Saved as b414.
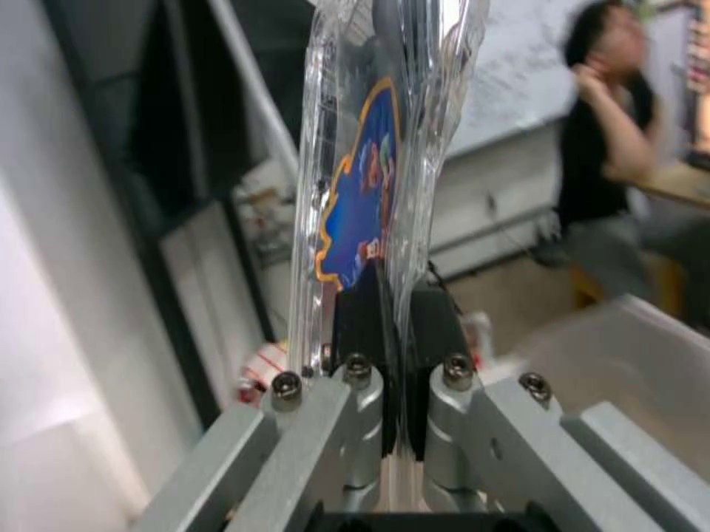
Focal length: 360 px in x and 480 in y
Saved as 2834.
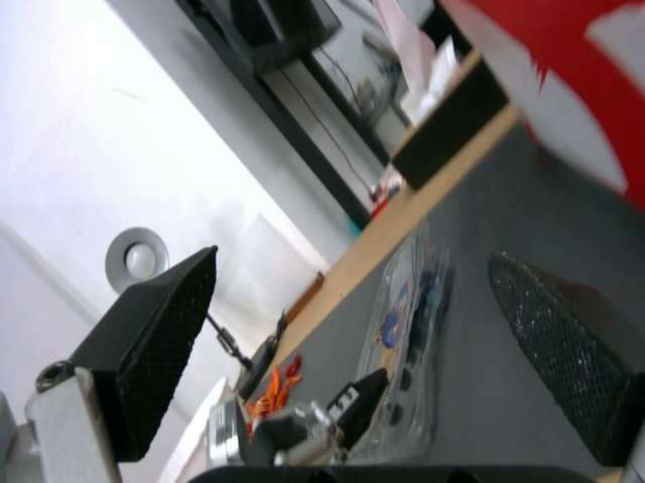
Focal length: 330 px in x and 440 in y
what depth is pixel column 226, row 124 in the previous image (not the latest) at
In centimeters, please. 91.8
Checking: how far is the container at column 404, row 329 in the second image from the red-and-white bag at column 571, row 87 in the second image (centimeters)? 23.4
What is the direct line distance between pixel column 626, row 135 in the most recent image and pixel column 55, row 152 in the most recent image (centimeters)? 128.8
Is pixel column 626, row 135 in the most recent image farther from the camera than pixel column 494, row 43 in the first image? no
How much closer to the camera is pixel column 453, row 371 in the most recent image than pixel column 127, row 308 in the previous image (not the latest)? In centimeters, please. 45.4
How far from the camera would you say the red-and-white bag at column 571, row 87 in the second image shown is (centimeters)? 17.2
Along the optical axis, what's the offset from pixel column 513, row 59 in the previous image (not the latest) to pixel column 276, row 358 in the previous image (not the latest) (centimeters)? -116.9
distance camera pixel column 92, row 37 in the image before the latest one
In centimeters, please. 57.8
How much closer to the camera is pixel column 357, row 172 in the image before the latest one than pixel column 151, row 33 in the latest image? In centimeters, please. 73.5
